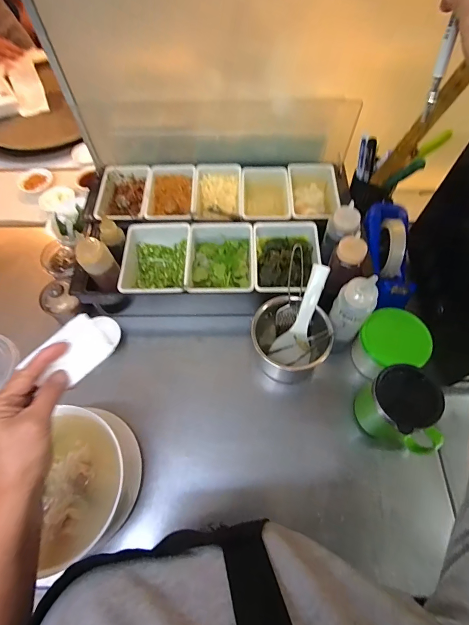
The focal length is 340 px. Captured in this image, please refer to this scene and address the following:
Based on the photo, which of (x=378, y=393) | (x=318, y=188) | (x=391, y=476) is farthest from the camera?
(x=318, y=188)

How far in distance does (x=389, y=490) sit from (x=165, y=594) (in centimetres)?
36.1

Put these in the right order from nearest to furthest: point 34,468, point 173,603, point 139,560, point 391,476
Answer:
point 173,603
point 139,560
point 34,468
point 391,476

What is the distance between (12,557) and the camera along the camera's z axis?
29.7 cm

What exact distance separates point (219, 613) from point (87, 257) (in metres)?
0.446

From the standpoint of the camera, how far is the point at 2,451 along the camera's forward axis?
0.295 metres

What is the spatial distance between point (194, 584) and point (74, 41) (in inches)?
28.32

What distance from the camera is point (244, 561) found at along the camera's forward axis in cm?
24.4

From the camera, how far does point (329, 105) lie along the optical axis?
62.3cm

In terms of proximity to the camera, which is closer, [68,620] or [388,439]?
[68,620]

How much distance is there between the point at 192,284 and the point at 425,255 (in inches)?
15.73

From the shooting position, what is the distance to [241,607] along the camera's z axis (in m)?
0.211

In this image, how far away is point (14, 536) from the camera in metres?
0.297

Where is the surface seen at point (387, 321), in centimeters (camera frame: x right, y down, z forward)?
(23.5, 1.4, 51.7)

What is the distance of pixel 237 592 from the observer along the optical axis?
0.724 feet

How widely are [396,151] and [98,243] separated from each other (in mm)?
496

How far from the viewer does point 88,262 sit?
1.640 feet

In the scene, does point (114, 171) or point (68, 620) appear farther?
point (114, 171)

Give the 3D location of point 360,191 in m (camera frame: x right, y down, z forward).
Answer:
(0.240, -0.231, 0.639)

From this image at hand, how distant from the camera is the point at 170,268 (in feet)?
2.038

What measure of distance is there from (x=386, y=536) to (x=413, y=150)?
574 millimetres

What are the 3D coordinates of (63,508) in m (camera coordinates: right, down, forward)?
(-0.207, 0.237, 0.405)

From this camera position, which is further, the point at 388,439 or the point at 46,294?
the point at 46,294
